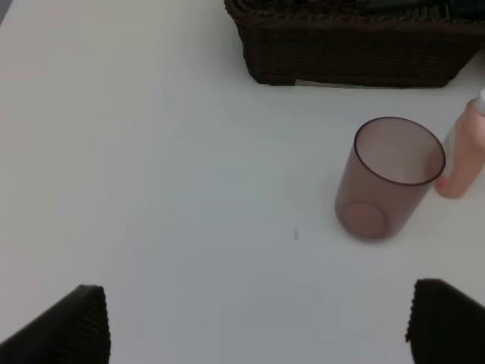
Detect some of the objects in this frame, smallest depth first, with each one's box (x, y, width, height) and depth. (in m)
1. translucent pink cup: [335, 117, 111, 123]; 0.416 m
2. pink bottle: [435, 89, 50, 109]; 0.426 m
3. dark brown wicker basket: [225, 0, 260, 88]; 0.489 m

